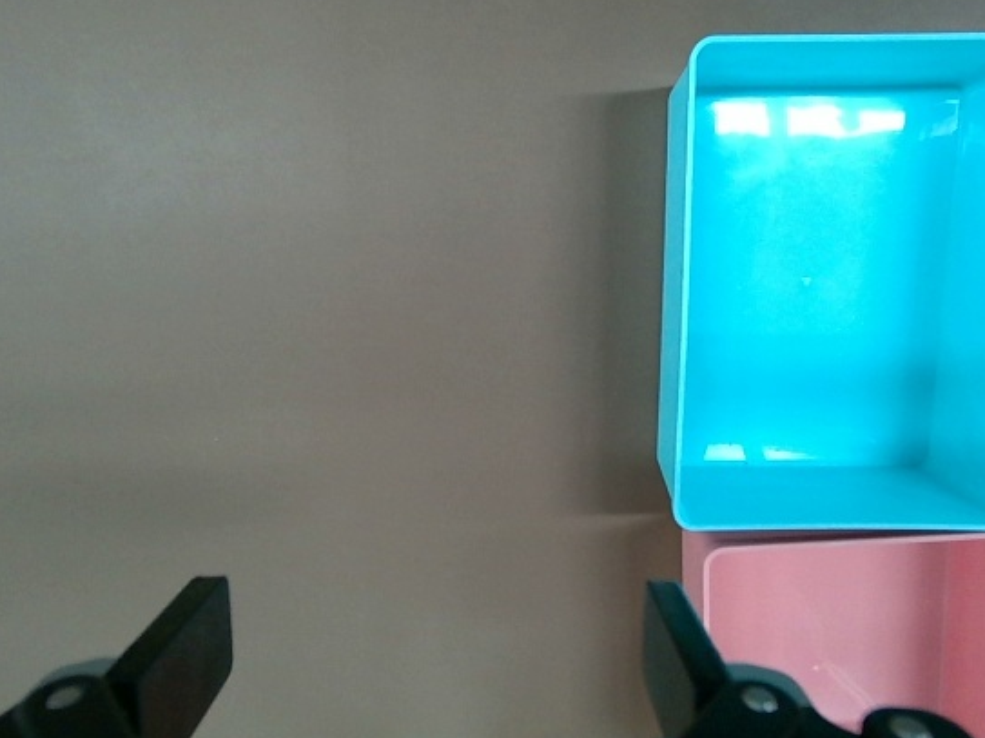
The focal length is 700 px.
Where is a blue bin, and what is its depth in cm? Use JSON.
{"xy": [862, 231], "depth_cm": 53.9}
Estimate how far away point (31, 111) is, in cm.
52.7
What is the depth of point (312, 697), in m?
0.605
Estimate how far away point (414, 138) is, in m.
0.526
